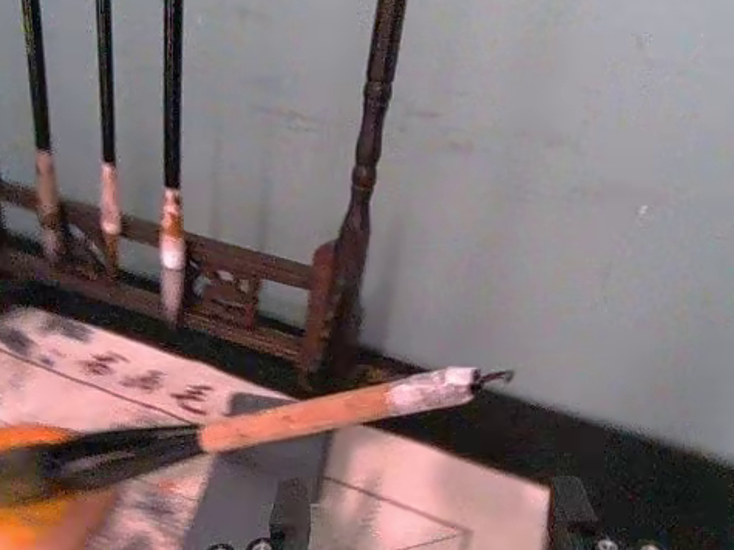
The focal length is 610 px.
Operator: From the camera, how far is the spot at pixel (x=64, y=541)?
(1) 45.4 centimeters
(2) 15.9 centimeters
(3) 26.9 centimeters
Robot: 3
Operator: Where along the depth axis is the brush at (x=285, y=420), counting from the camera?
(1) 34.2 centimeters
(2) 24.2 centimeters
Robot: 2
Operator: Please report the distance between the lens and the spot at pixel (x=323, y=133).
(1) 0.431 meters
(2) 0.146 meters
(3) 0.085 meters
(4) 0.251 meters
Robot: 1
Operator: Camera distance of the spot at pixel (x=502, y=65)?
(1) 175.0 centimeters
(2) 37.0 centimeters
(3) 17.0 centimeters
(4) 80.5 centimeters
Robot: 2
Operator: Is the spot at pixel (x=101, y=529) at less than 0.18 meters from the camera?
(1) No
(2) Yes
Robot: 1
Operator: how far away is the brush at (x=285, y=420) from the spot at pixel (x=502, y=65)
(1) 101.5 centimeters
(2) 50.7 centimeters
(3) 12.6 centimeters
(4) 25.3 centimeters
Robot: 4
